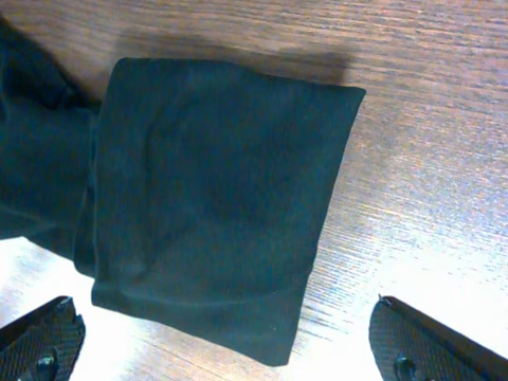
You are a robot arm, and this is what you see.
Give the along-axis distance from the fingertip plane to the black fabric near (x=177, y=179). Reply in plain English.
The fingertips would draw even with the black fabric near (x=177, y=179) after a forward move of 138 mm.
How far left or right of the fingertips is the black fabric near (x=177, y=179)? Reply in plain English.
The sideways correction needed to align the end effector with the black fabric near (x=177, y=179) is 32 mm left.
